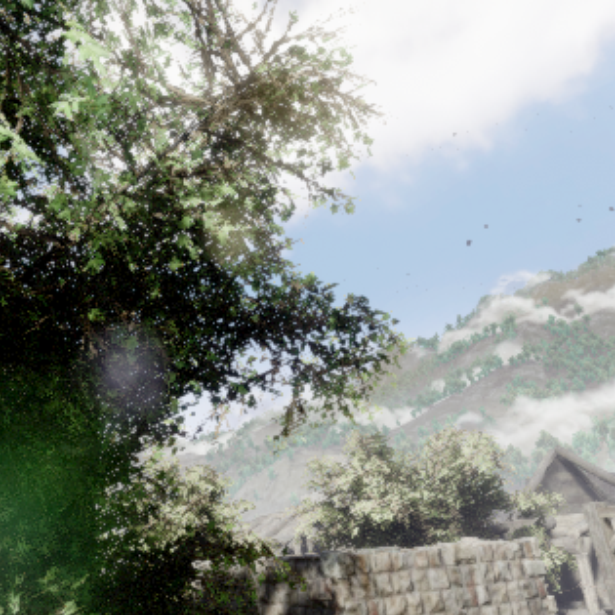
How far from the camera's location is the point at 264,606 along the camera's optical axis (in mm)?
13833

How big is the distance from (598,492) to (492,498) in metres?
13.1

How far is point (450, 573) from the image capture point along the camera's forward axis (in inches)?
551

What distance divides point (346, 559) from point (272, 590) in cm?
230

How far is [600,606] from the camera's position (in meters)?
24.8

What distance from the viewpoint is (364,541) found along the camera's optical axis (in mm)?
25022

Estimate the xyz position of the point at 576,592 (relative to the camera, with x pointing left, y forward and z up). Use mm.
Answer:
(-9759, 26386, -10797)

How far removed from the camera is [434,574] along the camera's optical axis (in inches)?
539

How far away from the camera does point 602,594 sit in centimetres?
2567

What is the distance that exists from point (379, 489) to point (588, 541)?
9.11 m

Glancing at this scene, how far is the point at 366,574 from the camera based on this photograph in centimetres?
1263

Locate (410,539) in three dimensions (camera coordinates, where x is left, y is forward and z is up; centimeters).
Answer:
(-324, 2273, -797)

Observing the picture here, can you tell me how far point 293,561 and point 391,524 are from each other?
10.4 metres

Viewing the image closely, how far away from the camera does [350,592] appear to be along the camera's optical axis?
12.3m

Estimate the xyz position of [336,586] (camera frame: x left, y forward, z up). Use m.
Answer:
(-0.40, 12.18, -5.25)

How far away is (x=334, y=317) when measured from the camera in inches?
211
